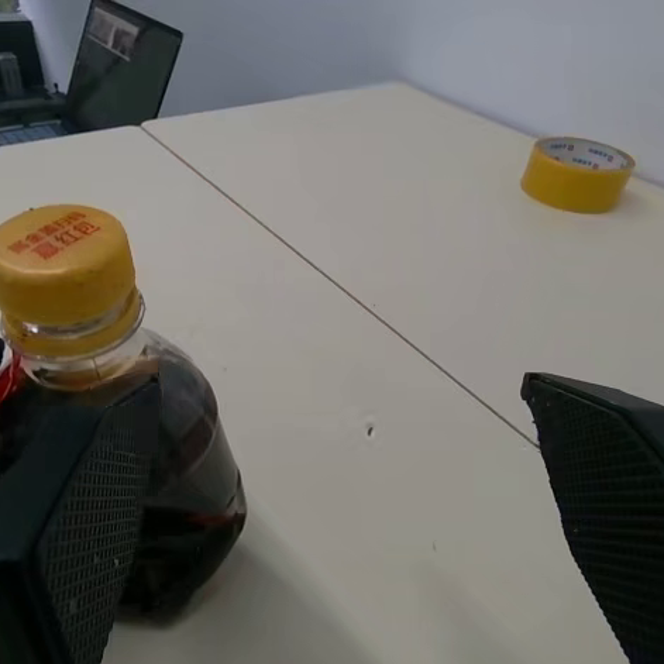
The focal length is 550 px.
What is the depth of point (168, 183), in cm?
48.7
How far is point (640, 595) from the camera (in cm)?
7.0
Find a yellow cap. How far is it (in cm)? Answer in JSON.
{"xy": [59, 261], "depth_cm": 11.1}
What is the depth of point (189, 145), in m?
0.560
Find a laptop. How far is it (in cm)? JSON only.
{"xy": [128, 50], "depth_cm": 85.9}
